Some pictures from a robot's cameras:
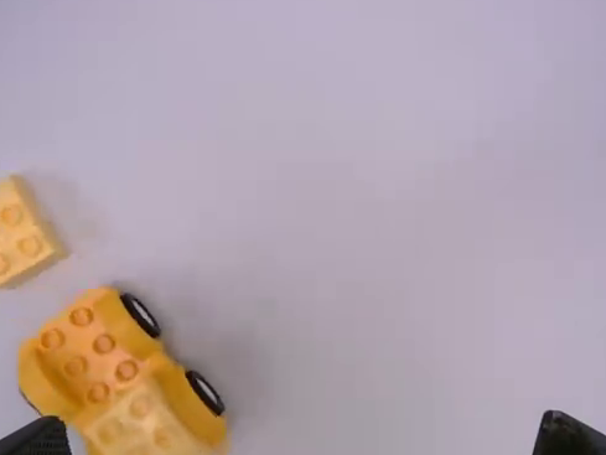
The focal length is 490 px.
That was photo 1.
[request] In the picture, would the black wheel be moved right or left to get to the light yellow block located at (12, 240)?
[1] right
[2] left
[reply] 2
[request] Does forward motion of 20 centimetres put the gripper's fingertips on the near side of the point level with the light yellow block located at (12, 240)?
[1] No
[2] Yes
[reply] 1
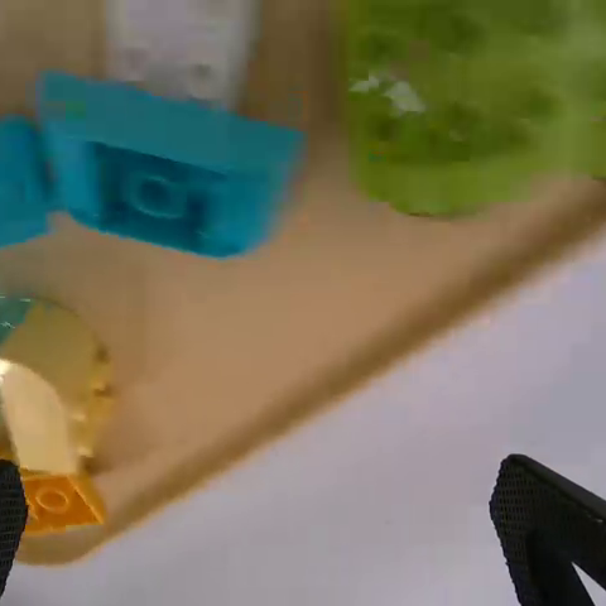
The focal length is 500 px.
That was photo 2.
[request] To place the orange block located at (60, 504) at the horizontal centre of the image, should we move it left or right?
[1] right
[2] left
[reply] 1
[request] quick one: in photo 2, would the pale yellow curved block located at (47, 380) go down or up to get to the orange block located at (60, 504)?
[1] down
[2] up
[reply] 1
